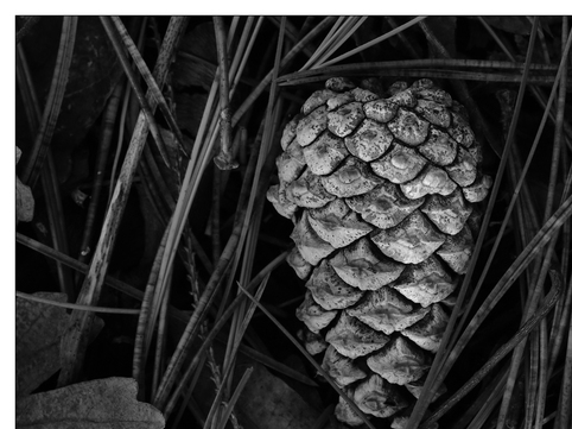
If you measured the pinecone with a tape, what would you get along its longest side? 8.8 centimeters
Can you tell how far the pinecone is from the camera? 25.5 centimeters
